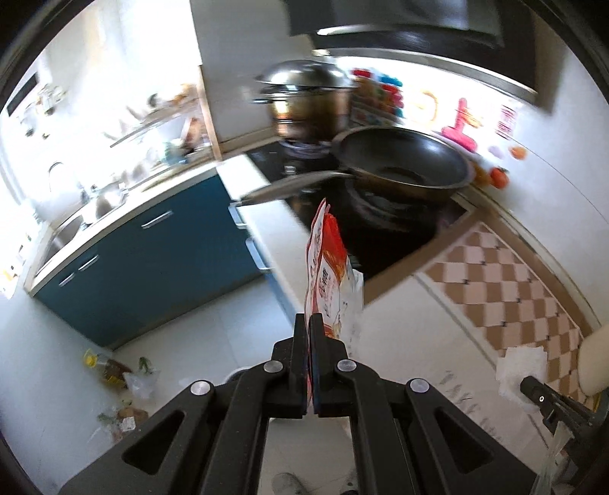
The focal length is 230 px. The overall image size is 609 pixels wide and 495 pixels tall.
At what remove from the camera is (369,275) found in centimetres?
41.4

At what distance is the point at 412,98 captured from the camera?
53.1 cm

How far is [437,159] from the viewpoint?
46.7 centimetres

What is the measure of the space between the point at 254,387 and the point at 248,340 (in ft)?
3.845

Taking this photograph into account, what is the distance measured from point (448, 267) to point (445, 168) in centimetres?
23.8

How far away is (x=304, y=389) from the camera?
0.072m

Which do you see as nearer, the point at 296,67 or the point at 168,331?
the point at 296,67

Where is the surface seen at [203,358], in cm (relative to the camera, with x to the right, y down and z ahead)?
(-54.9, 54.8, 108.5)

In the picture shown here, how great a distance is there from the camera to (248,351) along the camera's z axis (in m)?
1.097

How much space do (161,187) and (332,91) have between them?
2.347ft

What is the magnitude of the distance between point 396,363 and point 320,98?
2.140 ft

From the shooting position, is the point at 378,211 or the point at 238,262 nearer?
the point at 378,211

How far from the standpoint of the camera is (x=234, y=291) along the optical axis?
134.0cm

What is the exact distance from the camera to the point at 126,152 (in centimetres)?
65.1

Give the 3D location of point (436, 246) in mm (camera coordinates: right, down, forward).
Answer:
(282, -23, 439)

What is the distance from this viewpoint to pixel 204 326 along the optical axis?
1208mm

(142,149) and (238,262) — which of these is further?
(238,262)

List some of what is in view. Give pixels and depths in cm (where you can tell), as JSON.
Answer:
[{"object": "red-and-white packet", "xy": [327, 267]}, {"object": "white worktop", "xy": [267, 229], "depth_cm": 52.6}, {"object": "black wok", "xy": [404, 164], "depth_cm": 51.2}]
